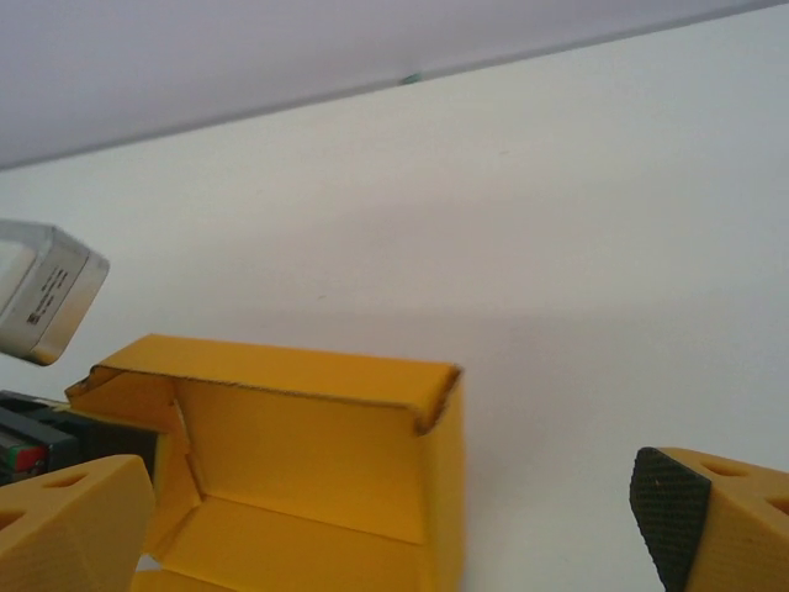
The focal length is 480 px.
The lateral correction needed for the paper box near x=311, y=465 is to the left.
The remaining forward travel before the fingers are even with the paper box is 3.5 inches.
